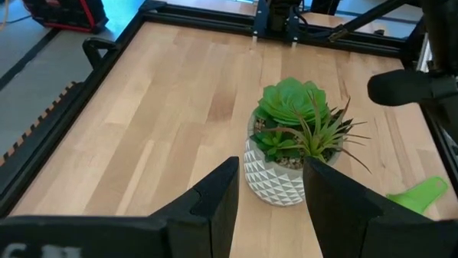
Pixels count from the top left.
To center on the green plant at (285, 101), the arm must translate right.
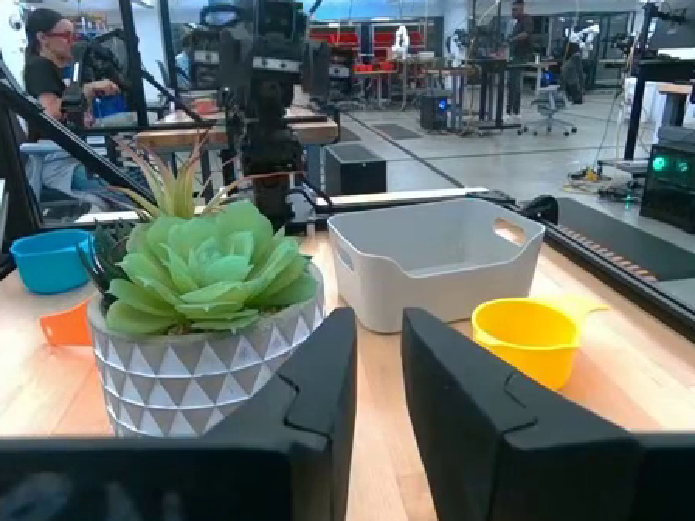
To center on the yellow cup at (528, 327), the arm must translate right.
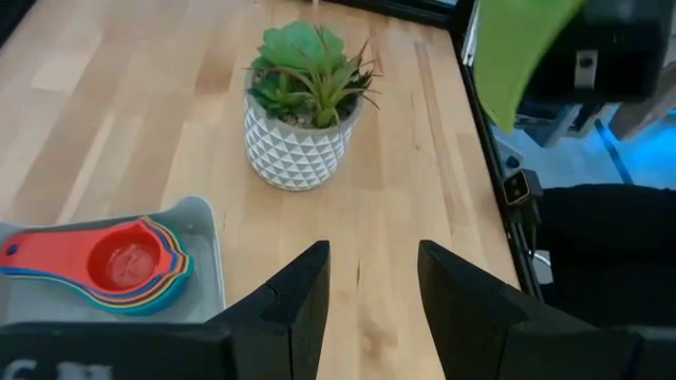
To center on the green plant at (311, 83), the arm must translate left.
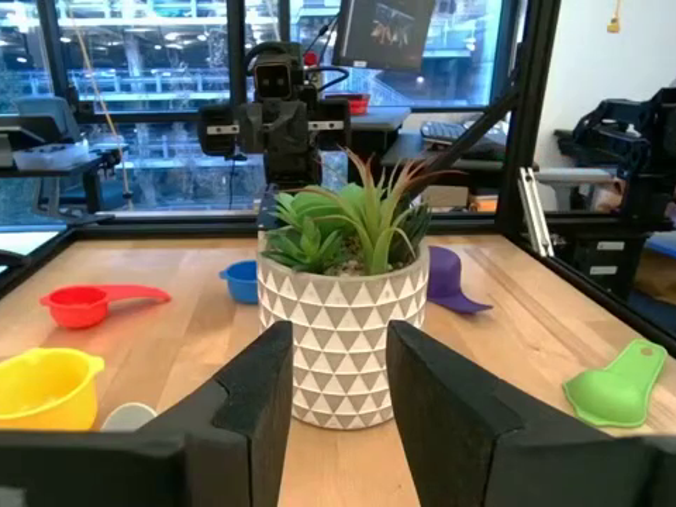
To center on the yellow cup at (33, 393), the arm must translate left.
